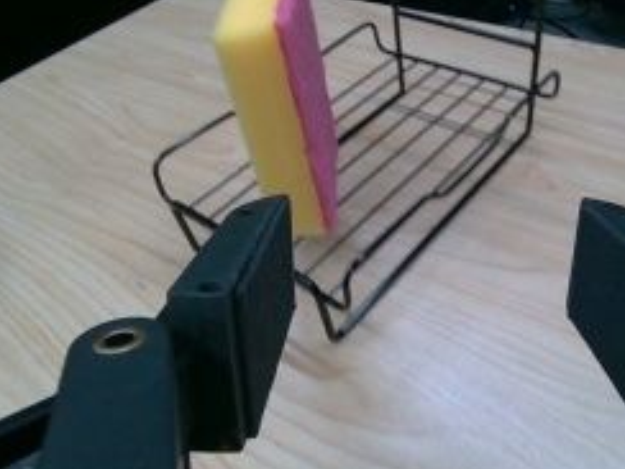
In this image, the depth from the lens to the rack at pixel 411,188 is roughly 34.0 cm.
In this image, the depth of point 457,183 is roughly 33.2 cm.
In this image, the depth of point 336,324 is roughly 28.1 cm.
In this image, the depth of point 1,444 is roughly 7.0 cm.
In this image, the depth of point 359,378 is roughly 25.7 cm.
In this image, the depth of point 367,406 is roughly 24.7 cm.
